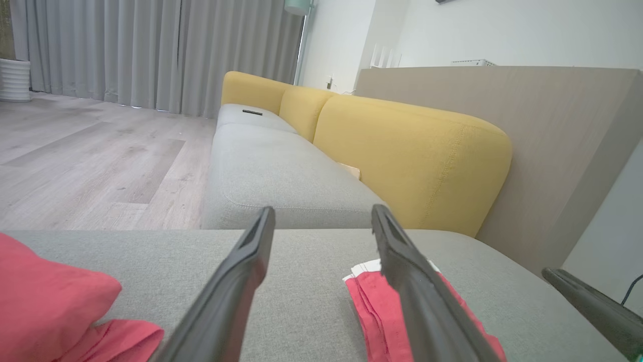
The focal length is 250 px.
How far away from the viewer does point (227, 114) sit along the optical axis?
179.2 cm

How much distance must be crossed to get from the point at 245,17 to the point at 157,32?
40.90 inches

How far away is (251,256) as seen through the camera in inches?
3.08

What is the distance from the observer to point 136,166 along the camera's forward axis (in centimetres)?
142.7

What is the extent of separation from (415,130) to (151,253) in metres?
0.804

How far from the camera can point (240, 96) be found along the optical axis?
261.5 centimetres

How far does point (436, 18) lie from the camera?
4.957 feet

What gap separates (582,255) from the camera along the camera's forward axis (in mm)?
808

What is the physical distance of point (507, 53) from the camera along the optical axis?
1.100 metres

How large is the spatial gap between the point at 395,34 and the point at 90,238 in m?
2.106

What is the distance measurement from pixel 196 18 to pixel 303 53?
133.1 cm

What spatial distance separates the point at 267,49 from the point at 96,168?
8.847 feet

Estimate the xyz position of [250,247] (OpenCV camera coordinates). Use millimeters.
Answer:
(-23, 18, 81)

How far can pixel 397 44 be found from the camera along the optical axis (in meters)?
1.832

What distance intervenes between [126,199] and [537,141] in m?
1.608

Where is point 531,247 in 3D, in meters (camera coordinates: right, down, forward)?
(0.662, 0.174, 0.751)

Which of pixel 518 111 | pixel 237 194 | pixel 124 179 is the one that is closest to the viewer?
pixel 237 194

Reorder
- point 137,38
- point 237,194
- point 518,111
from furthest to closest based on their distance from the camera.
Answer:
point 137,38 → point 518,111 → point 237,194

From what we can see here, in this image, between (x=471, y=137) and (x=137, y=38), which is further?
(x=137, y=38)

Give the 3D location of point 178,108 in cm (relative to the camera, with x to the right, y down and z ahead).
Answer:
(-185.5, -108.2, 315.0)

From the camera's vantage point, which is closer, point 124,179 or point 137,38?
point 124,179

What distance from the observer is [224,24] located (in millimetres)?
2966

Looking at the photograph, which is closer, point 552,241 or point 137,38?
point 552,241
